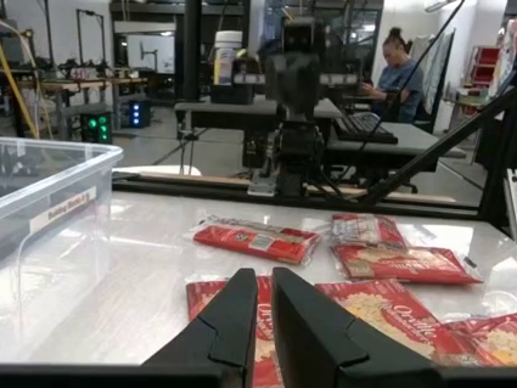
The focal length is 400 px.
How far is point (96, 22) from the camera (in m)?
5.16
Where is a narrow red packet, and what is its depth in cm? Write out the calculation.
Position in the image: (381, 303)
Endpoints: (351, 283), (477, 360)
Size in the image = sqrt((477 - 351)**2 + (360 - 283)**2) = 148 px
True size ~ 14.4 cm
Depth = focal length * true size / size in the image = 400 * 14.4 / 148 = 38.9 cm
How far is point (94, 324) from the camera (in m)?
0.39
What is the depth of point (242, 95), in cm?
113.4
